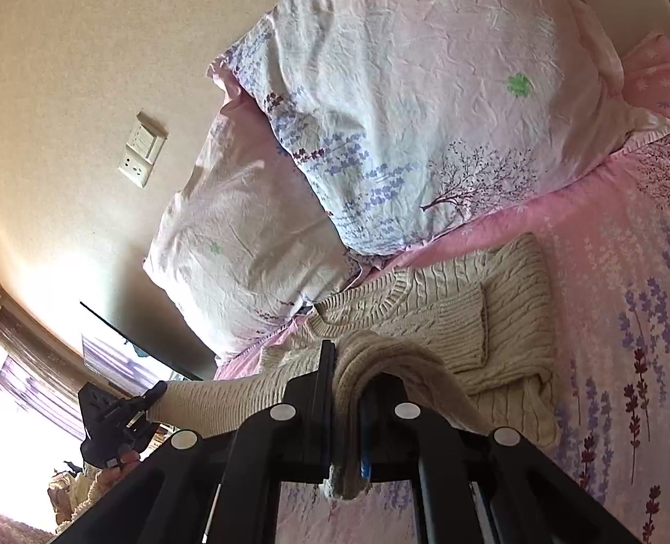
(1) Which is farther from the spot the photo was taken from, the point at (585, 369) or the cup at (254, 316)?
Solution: not in view
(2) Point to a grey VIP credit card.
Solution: grey VIP credit card not visible
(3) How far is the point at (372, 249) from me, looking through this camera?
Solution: about 0.443 metres
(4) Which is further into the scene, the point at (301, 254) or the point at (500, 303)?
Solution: the point at (301, 254)
